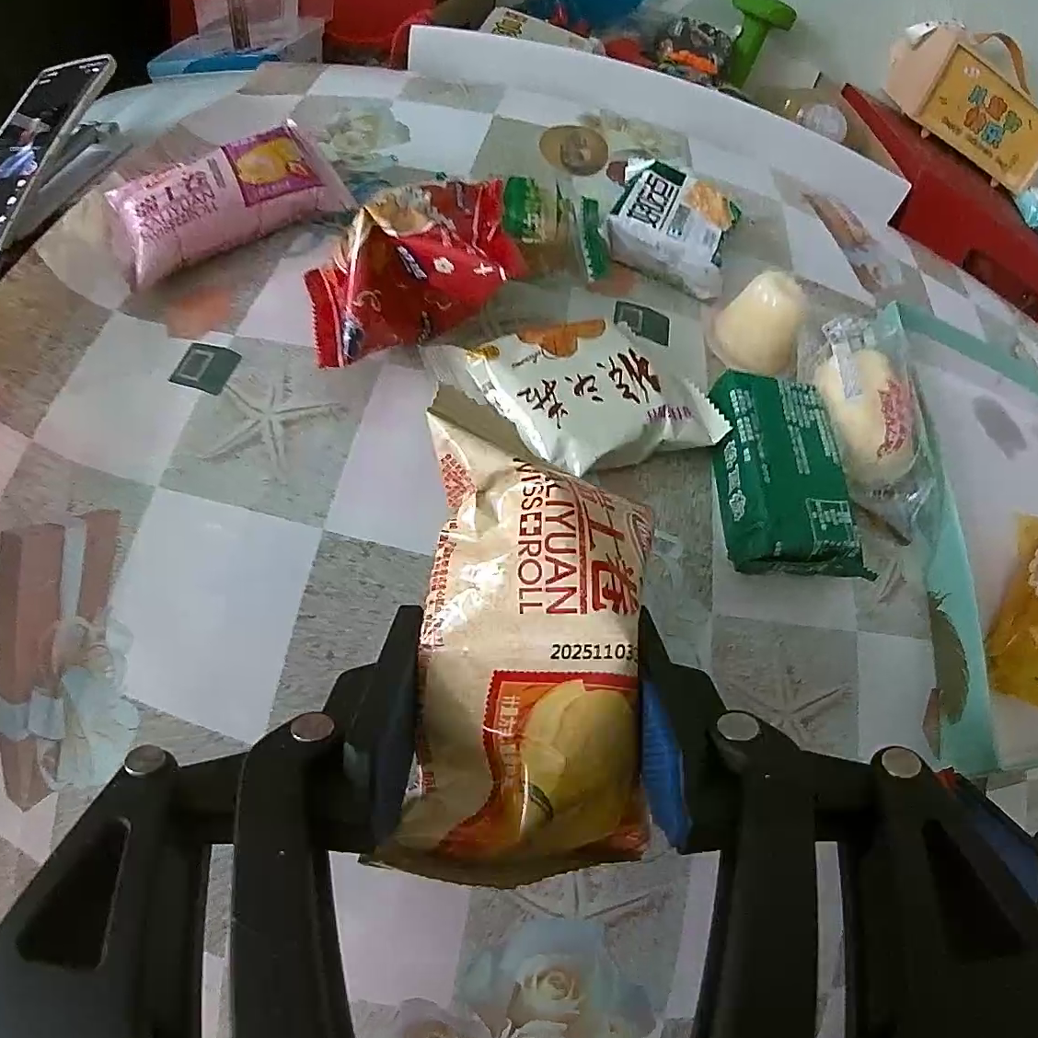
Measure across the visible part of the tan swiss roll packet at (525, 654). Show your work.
True span ≈ 4.0 cm
Edges: (419, 643), (637, 667)
Span in pixels = √((637 - 419)² + (667 - 643)²) = 219 px
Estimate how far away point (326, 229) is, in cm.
22.5
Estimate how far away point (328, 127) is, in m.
0.266
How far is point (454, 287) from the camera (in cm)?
16.9
